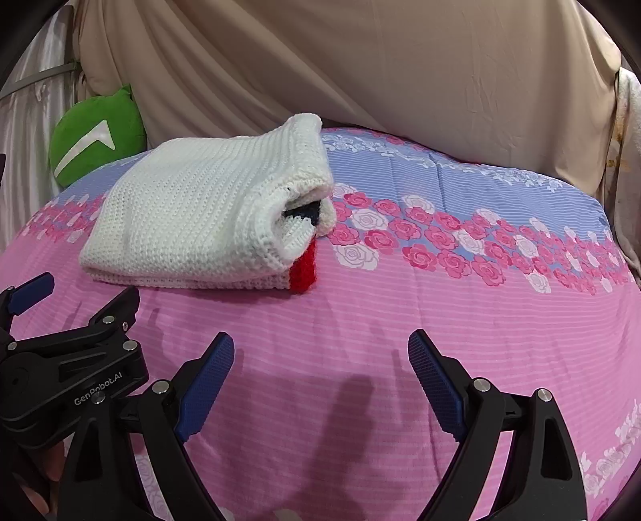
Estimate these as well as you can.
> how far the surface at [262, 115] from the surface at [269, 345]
506 millimetres
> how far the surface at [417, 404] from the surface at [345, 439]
44 millimetres
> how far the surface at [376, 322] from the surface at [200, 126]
598 millimetres
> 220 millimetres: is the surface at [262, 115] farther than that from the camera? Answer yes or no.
Yes
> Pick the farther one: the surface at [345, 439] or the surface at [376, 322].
The surface at [376, 322]
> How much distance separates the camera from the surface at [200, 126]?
480 millimetres
